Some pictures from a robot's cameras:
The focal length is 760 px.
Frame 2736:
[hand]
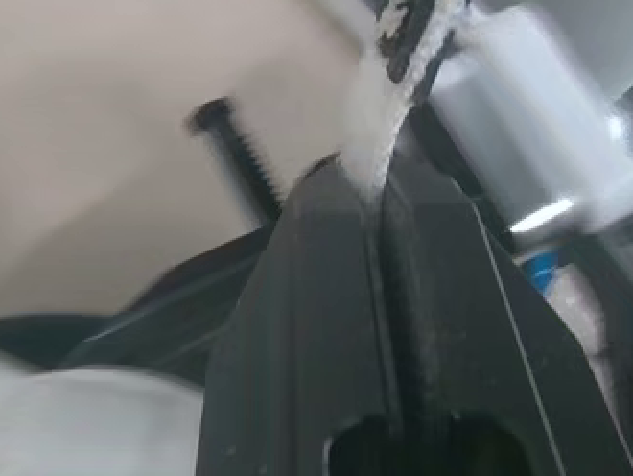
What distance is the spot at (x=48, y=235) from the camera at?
roughly 220 millimeters
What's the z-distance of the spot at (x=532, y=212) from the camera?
roughly 135 millimeters
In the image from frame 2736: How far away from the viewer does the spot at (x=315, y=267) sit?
roughly 69 millimeters
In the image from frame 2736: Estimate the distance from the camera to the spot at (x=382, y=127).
roughly 84 millimeters
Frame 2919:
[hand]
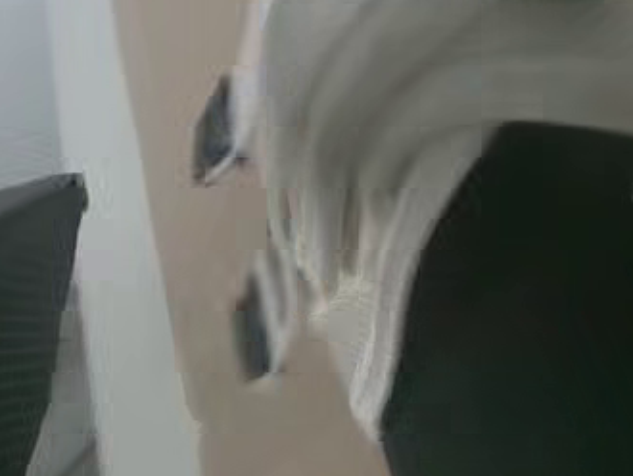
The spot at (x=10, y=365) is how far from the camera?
roughly 74 millimeters
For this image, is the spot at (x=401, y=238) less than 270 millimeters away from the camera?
yep
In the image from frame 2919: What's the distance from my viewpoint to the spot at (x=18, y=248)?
roughly 78 millimeters
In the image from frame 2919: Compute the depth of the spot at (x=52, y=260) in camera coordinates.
roughly 86 millimeters
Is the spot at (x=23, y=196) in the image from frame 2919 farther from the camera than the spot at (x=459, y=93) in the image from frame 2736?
nope
